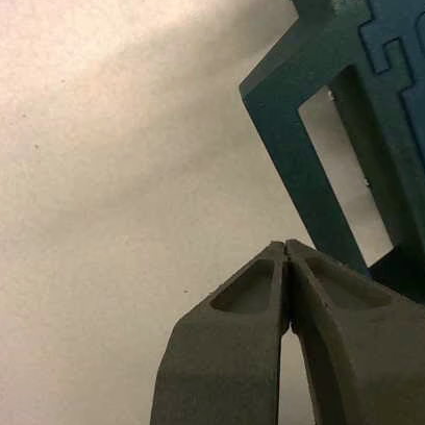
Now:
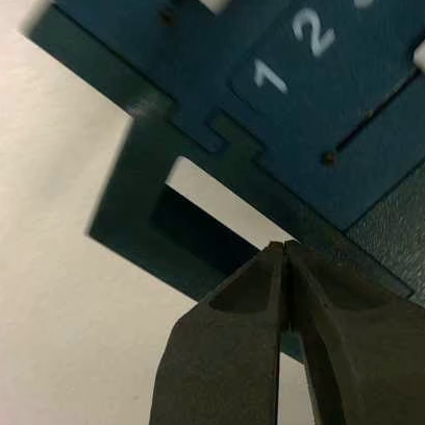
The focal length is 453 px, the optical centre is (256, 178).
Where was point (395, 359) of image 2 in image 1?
on the gripper
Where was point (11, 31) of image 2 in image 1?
out of view
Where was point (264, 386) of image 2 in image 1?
on the gripper
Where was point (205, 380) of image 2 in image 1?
on the gripper
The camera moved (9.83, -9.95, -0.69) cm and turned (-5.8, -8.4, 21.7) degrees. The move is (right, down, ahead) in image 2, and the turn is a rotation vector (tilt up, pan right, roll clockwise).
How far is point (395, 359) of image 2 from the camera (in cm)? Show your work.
Match in image 1: it moves with the camera, so can't triangulate
Estimated depth: about 7.2 cm
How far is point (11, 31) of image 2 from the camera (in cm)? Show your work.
Match in image 1: out of view, so can't triangulate
Estimated depth: about 18.4 cm
